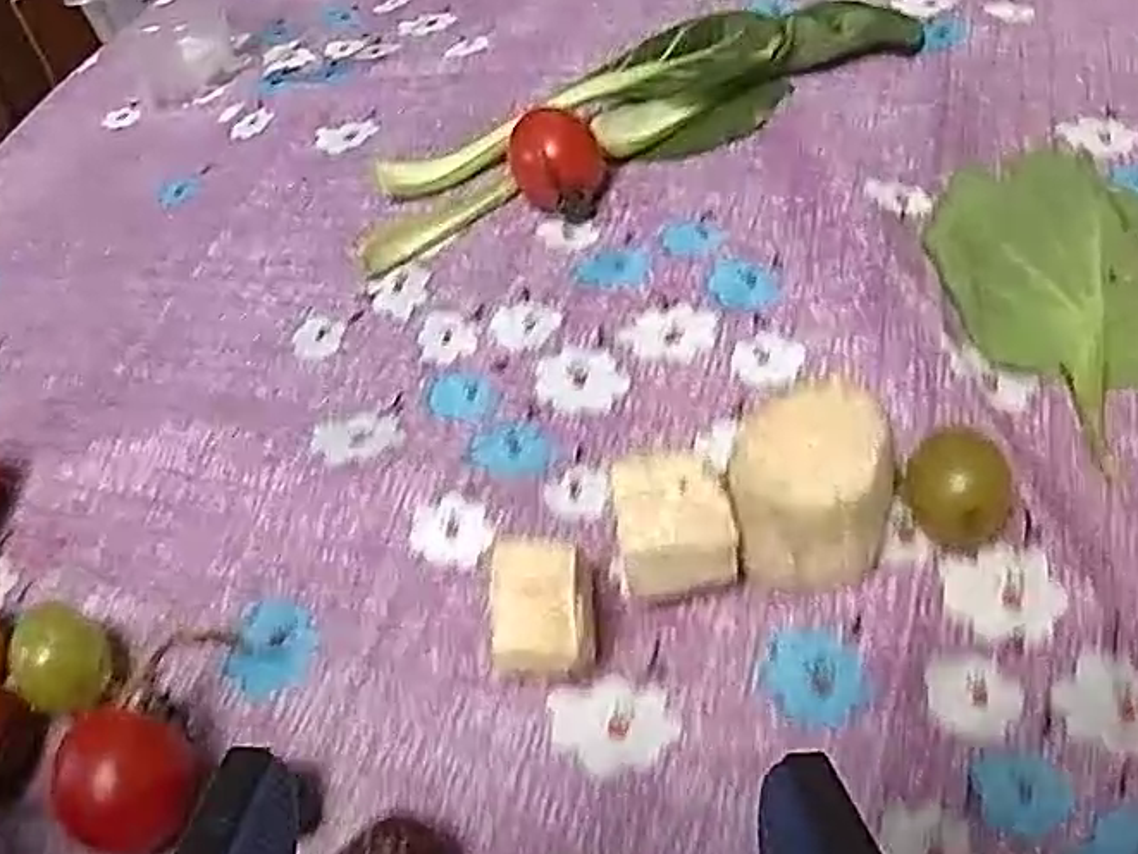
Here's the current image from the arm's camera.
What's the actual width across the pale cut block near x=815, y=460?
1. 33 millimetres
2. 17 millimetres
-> 1
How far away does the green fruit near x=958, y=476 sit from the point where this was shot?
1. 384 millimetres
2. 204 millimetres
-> 2
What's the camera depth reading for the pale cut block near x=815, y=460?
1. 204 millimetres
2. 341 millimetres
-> 1
